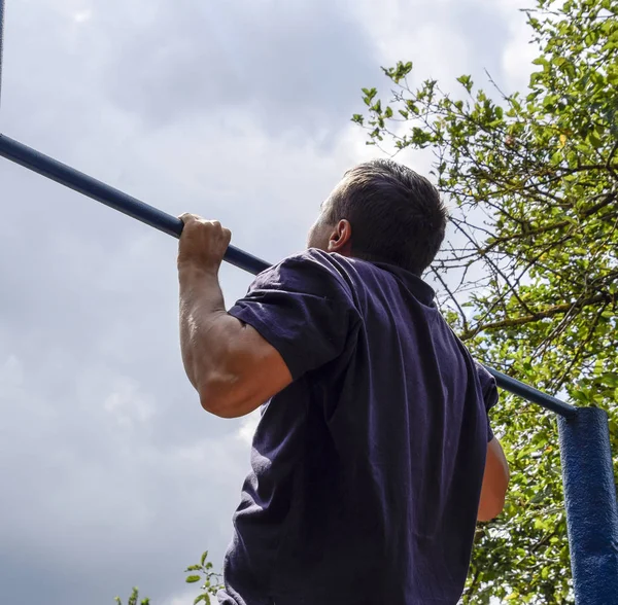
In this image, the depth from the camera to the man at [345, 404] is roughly 6.8 feet.
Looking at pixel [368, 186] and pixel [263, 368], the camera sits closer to pixel [263, 368].
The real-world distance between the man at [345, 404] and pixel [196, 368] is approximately 0.8 feet.
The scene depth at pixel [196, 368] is 6.6 feet.
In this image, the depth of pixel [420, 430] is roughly 7.2 feet.
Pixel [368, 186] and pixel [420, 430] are 1.8 feet apart.
